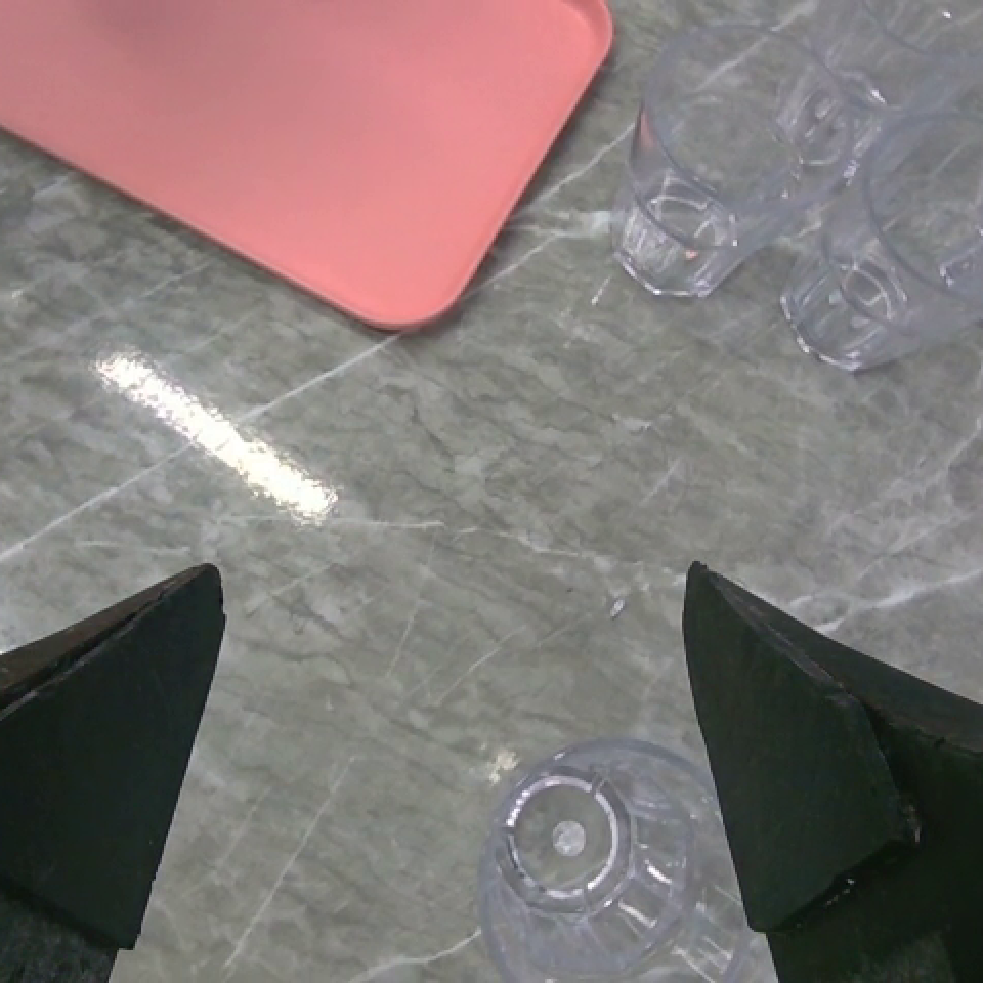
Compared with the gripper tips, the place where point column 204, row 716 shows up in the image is lower.
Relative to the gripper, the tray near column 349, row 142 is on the left.
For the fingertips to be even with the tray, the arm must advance 293 millimeters.
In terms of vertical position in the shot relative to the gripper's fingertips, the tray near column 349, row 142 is further up.
